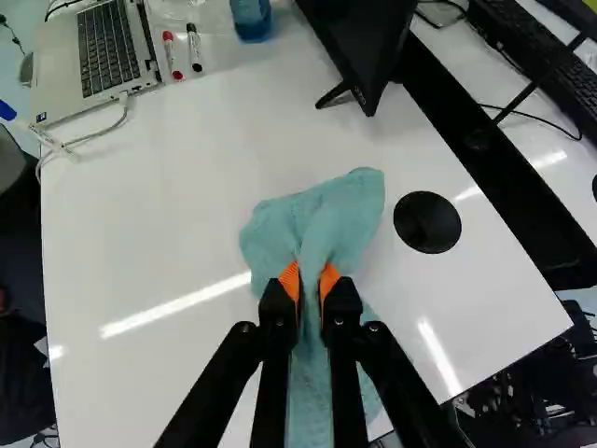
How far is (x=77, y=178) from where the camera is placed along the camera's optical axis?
0.319 meters

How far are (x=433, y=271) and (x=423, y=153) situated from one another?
175mm

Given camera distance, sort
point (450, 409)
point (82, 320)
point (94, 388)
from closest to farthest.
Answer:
point (94, 388)
point (82, 320)
point (450, 409)

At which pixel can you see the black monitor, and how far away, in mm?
(363, 38), 250 mm

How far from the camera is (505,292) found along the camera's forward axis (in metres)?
0.265

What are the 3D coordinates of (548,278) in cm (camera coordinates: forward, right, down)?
(29.5, 32.7, 6.3)

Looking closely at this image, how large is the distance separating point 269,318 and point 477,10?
24.92 inches

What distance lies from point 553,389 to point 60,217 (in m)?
1.335

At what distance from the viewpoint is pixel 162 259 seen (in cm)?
28.2

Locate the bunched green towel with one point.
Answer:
(345, 210)

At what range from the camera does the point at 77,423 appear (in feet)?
0.738

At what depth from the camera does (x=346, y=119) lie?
35.2 cm

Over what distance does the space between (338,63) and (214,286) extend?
35.4 cm

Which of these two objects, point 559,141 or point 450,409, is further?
point 450,409

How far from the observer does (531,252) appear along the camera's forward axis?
0.299 meters

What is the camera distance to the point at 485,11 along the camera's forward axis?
0.385m

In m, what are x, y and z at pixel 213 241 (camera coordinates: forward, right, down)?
(0.289, -0.121, 0.011)

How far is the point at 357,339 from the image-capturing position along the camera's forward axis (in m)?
0.121

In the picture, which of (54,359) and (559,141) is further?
(559,141)
